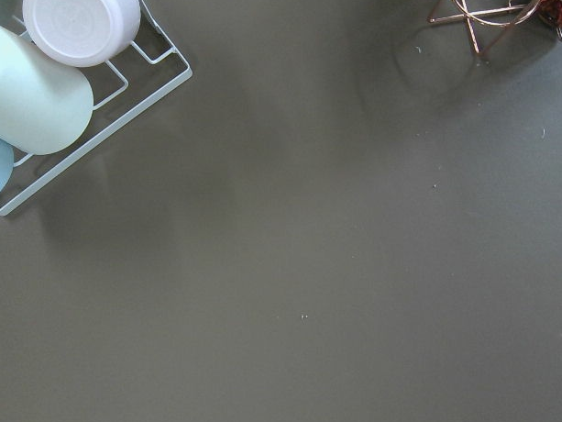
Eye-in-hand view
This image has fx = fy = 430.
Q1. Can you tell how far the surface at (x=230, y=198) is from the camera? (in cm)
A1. 40.9 cm

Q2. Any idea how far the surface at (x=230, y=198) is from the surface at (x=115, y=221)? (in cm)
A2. 11.1 cm

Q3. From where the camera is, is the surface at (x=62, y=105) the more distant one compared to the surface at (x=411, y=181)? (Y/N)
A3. N

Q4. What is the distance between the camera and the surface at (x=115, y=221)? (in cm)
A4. 40.7 cm

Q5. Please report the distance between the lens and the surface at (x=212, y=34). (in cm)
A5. 42.9 cm

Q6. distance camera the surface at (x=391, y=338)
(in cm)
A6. 39.1 cm

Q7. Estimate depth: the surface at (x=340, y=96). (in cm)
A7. 42.0 cm

